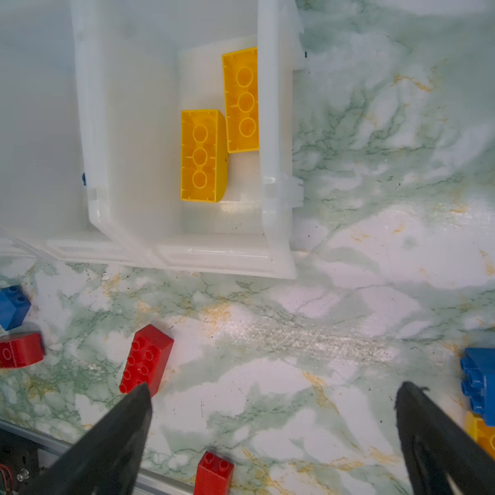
Would the gripper's fingertips be short of the small yellow block located at x=240, y=62 after a 8 centimeters push forward? Yes.
In the photo, does the yellow lego located at x=205, y=153 need to be moved right or left to come in line with the stationary gripper? Right.
With respect to the picture, does the small yellow block located at x=240, y=62 head down or up to reach the yellow lego located at x=205, y=153? Down.
